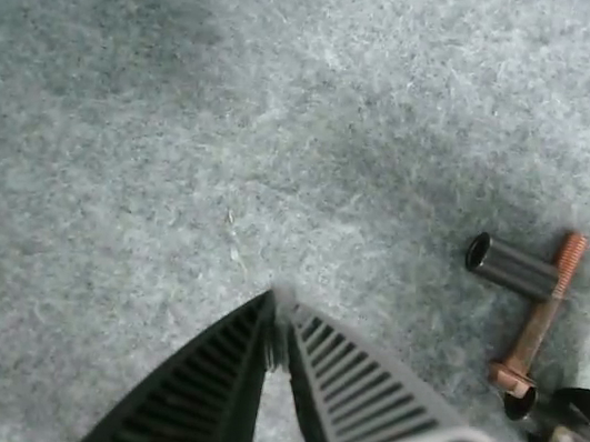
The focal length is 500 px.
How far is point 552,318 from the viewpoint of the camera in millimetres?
209

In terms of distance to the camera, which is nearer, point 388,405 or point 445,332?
point 388,405

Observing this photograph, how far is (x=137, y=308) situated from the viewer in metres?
0.201

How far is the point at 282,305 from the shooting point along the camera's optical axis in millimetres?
122

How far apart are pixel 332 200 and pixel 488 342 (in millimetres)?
92

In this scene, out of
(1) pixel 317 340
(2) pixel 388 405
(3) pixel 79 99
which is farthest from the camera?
(3) pixel 79 99

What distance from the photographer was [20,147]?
19.5 cm

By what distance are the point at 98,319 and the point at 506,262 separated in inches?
6.46

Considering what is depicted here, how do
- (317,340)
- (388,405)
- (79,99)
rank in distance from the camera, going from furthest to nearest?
(79,99)
(317,340)
(388,405)

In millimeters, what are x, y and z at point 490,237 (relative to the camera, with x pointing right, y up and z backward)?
(80, -7, -203)

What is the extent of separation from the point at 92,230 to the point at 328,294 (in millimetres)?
97

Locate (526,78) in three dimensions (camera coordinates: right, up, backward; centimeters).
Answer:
(9.8, 6.0, -21.1)

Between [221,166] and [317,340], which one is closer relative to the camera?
[317,340]

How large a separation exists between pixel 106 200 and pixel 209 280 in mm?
51

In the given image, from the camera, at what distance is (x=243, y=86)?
20.2cm

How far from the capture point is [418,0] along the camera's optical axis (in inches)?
8.14

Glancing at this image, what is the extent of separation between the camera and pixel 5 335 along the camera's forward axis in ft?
0.646

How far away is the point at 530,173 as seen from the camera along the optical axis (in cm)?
21.3

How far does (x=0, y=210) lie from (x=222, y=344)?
0.134 m

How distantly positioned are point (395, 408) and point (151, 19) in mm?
174

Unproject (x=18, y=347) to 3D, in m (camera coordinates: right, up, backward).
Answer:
(-0.107, -0.049, -0.197)

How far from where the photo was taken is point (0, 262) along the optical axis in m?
0.196

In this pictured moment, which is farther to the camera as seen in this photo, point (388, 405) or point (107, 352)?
point (107, 352)
